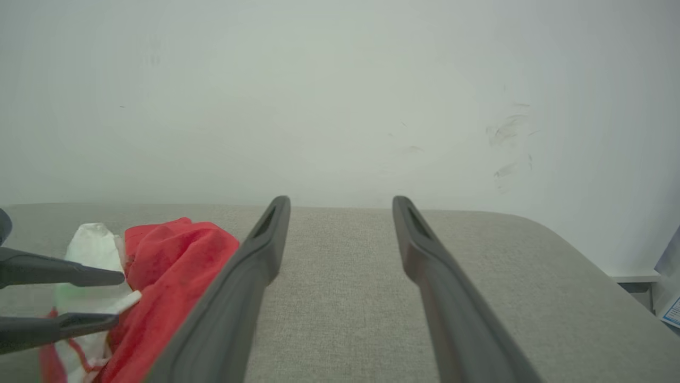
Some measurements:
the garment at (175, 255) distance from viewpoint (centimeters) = 22.9
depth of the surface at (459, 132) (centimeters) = 54.8
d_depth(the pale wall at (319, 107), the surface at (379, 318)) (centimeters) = 29.9
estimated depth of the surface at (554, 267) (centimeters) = 31.6
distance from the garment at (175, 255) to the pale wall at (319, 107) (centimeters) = 40.2
